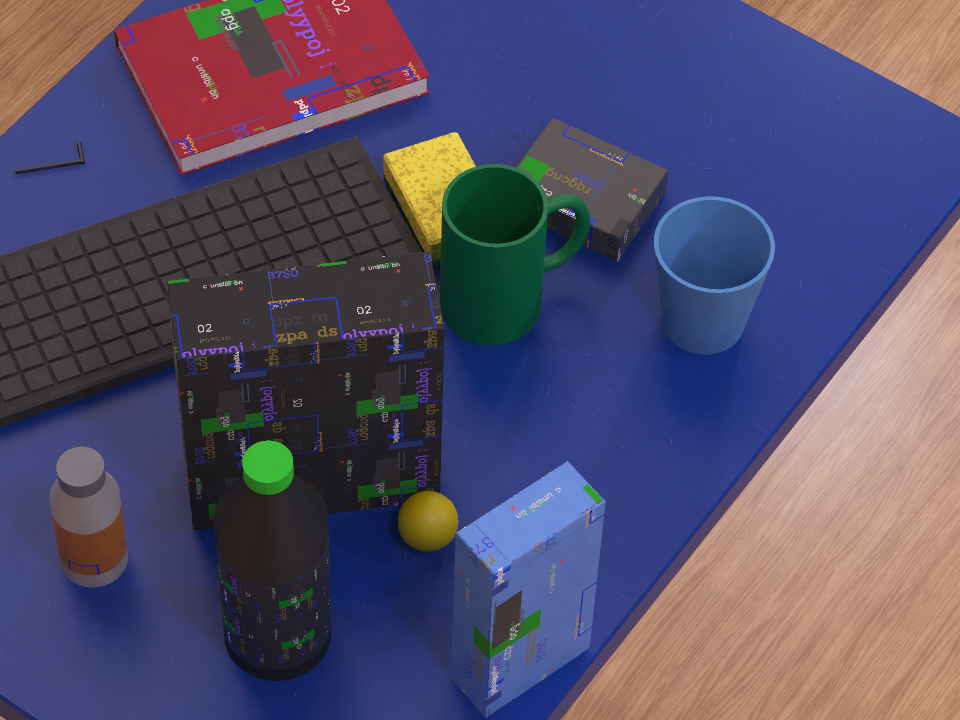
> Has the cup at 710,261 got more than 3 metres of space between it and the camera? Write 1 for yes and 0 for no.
0
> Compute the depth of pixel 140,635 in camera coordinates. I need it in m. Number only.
1.96
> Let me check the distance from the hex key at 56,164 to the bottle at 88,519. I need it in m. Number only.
0.36
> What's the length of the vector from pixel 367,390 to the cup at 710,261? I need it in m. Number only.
0.32
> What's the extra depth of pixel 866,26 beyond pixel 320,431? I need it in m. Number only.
1.20
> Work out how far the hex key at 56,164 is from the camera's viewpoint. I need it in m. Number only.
2.17
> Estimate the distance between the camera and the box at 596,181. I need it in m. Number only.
2.15
